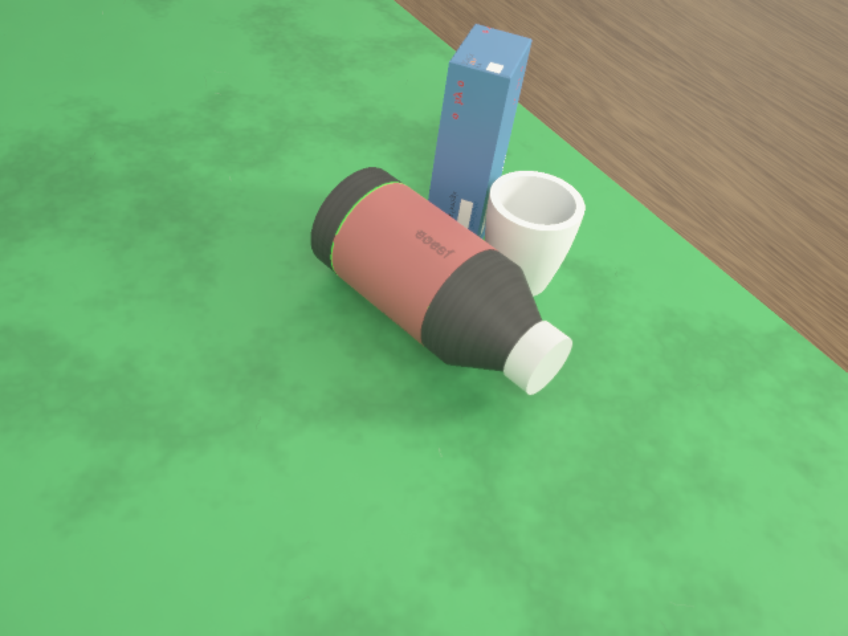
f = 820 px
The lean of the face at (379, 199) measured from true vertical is 79°.
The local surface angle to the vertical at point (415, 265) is 48°.
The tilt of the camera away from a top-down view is 45°.
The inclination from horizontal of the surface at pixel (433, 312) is 66°.
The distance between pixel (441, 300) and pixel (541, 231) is 6.5 cm.
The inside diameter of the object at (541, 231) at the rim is 3.8 cm.
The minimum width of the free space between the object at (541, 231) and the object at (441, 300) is 1.1 cm.
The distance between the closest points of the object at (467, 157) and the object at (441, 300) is 0.6 cm.
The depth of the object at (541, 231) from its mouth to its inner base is 4.6 cm.
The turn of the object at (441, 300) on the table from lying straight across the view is 45°.
